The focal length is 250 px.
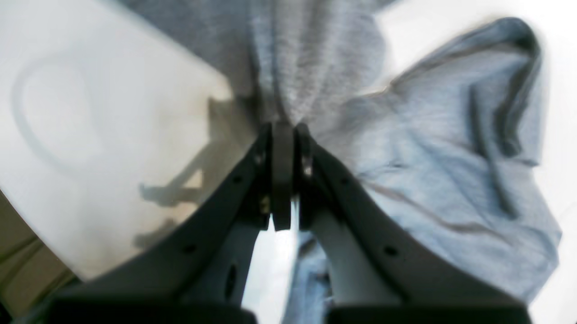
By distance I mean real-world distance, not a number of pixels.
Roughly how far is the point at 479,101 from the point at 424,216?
0.294 ft

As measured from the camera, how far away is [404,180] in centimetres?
17.9

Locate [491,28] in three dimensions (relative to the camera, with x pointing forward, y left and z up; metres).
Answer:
(0.171, -0.142, 0.094)

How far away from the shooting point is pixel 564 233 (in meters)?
0.204

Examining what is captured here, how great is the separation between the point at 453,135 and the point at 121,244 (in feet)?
0.957

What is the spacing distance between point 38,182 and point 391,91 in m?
0.305

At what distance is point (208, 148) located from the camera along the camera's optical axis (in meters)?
0.203

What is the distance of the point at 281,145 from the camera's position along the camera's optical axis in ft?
0.317

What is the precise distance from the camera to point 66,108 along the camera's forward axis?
0.665ft

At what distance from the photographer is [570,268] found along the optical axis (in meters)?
0.212

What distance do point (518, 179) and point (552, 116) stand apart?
62 millimetres

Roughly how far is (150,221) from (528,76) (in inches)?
12.09

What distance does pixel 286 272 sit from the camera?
0.721 ft

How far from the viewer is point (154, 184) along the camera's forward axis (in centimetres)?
21.3

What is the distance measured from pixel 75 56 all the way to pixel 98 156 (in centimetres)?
8.1

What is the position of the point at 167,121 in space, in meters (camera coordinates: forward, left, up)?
(0.200, 0.098, 0.033)

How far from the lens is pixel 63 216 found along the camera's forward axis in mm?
222

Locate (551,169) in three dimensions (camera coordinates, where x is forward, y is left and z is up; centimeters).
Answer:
(19.4, -21.0, -0.6)
